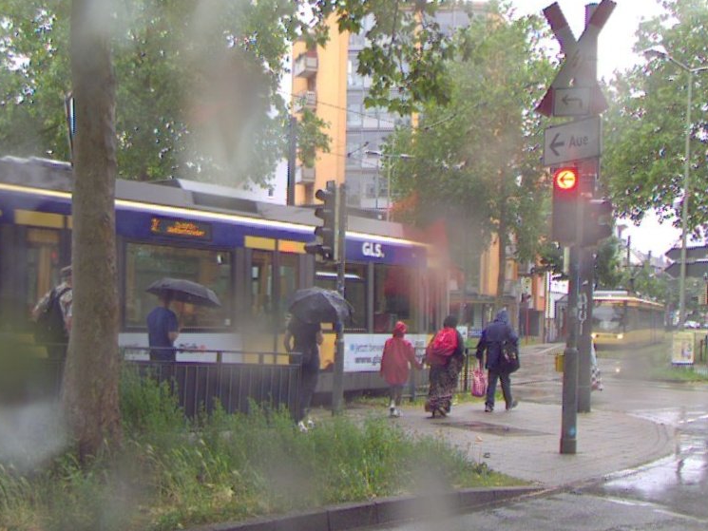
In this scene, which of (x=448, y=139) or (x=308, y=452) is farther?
(x=448, y=139)

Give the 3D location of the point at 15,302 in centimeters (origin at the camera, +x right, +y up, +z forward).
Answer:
(-411, -42, 1091)

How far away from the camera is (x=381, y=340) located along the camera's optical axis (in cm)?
1477

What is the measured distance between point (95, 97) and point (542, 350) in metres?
6.25

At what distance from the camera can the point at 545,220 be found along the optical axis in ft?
37.4

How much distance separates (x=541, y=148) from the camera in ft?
37.7

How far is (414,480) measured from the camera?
8.02 metres

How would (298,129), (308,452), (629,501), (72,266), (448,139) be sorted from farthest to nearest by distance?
(448,139), (298,129), (308,452), (629,501), (72,266)

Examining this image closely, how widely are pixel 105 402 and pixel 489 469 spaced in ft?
12.3

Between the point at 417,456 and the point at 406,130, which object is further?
the point at 406,130

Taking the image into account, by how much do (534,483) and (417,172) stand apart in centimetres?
4833

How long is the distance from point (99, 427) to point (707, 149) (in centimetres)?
3955

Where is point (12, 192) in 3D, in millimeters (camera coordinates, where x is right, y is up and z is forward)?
(-4161, 871, 11023)

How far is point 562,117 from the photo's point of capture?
36.9ft

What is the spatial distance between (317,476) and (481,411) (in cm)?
731

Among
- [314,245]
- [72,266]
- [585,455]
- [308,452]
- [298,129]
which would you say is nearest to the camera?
[72,266]

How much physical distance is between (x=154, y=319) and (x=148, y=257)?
11.4ft

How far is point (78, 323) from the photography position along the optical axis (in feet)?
22.2

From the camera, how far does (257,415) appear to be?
861cm

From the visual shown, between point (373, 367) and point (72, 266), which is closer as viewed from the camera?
point (72, 266)

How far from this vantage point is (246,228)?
47.6 ft

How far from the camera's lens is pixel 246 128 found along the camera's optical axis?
33179 millimetres

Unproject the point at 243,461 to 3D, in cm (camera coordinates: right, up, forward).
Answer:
(-90, -154, 753)
